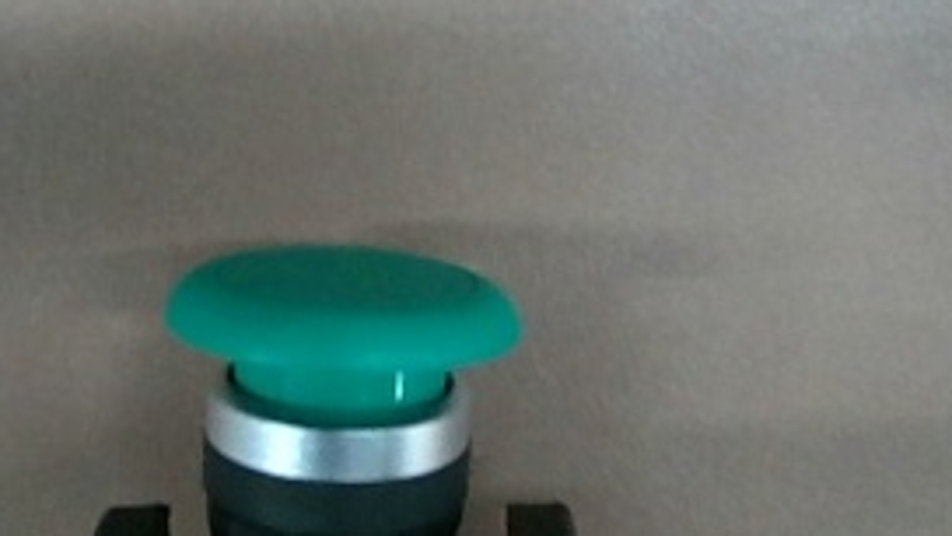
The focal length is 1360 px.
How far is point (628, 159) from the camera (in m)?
0.172
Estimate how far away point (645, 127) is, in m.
0.172
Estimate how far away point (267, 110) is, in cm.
17.2
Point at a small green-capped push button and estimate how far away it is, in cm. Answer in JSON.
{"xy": [341, 338], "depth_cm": 13.8}
